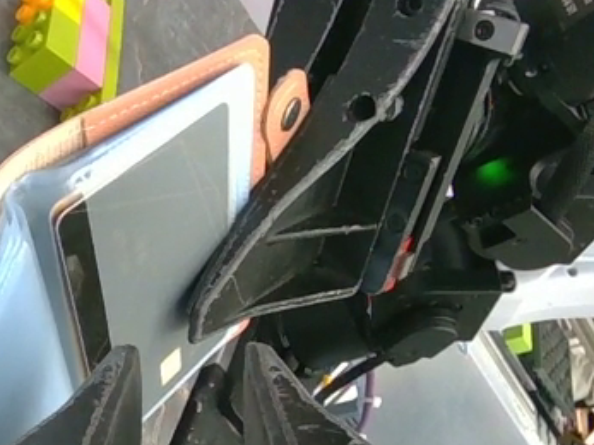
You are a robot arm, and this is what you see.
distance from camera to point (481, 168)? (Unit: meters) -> That's 0.351 m.
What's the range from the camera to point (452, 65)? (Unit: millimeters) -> 239 mm, roughly.
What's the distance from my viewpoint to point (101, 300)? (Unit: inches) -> Around 6.3 in.
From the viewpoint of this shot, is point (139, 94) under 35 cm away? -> yep
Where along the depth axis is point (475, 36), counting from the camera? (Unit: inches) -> Close to 9.1 in.
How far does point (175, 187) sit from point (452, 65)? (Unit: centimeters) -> It's about 11.1 cm.
